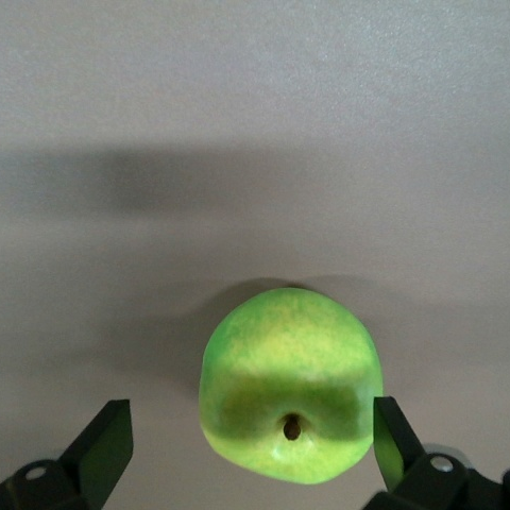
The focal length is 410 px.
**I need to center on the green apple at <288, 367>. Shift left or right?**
right

